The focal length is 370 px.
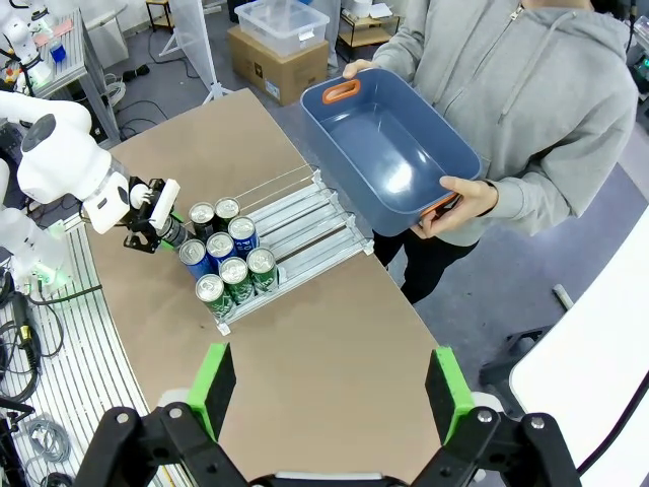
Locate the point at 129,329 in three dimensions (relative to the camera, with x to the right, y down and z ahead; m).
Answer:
(-0.429, 0.168, 0.719)

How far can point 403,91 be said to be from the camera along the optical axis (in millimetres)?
610

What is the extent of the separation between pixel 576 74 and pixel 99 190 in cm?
73.9

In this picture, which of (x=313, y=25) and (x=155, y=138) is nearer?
(x=155, y=138)

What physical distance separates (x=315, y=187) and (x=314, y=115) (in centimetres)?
25.7

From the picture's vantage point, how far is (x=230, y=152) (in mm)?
931

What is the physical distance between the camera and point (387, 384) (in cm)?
70.1

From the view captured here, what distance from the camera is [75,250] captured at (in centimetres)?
93.5

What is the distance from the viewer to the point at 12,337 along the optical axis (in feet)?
2.60

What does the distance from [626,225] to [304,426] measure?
2691mm

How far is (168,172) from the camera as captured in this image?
0.90 meters

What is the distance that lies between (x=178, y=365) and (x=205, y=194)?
0.42m

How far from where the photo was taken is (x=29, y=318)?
825mm

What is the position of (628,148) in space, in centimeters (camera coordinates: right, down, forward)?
(271.9, -93.2, 232.6)

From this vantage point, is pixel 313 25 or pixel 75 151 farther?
pixel 313 25

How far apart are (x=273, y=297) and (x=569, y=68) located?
700 millimetres

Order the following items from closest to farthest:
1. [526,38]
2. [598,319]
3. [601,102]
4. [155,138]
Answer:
1. [601,102]
2. [526,38]
3. [598,319]
4. [155,138]

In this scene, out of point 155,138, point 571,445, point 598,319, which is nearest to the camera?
point 571,445

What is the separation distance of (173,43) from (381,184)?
112.22 inches

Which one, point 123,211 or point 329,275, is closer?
point 123,211

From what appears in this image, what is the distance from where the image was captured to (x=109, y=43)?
2240mm

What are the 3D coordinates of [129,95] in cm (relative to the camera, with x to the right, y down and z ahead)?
(-142.9, -116.1, 225.4)

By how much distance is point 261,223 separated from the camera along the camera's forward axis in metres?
0.83
